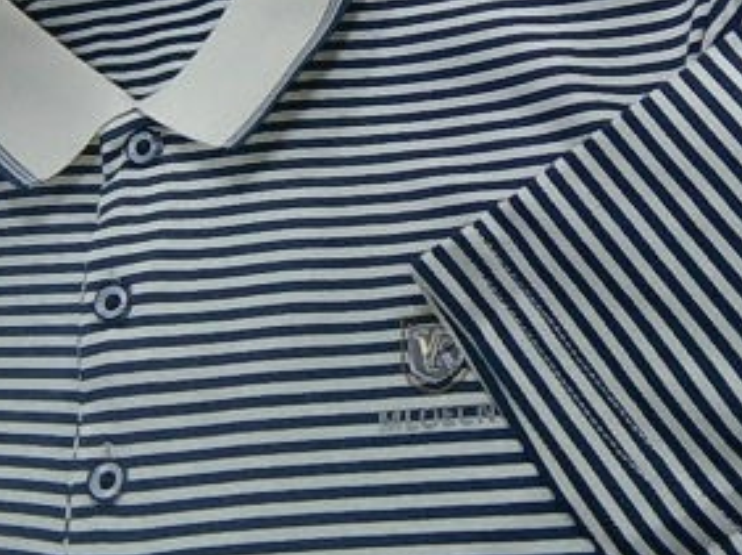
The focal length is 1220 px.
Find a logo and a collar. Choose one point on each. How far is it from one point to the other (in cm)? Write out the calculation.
Logo: at (435, 356), depth: about 32.1 cm
Collar: at (24, 98), depth: about 39.4 cm
Offset across the image: about 15.4 cm
Depth offset = 39.4 - 32.1 = 7.3 cm
Straight-line distance = sqrt(offset across the image^2 + depth offset^2) = sqrt(15.4^2 + 7.3^2) = 17.0 cm
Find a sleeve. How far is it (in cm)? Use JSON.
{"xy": [680, 309], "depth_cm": 30.2}
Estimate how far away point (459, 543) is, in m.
0.299
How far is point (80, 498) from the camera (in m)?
0.335
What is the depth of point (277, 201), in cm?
35.6
